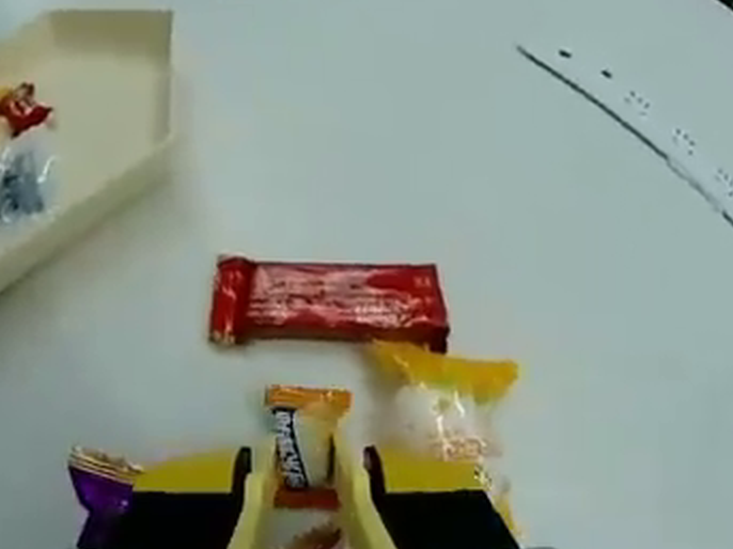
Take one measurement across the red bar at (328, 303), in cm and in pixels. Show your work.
Physical size ~ 8.4 cm
Edge pixels: (212, 300), (445, 307)
Size in the image = sqrt((445 - 212)**2 + (307 - 300)**2) = 233 px
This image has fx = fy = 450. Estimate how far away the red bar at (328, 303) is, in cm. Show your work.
Distance from the camera = focal length * physical size / size in the image = 450 * 8.4 / 233 = 16.2 cm
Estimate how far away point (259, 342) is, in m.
0.16
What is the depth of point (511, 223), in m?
0.19
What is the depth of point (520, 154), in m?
0.21
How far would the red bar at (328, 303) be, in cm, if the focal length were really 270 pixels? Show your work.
Distance from the camera = focal length * physical size / size in the image = 270 * 8.4 / 233 = 9.7 cm
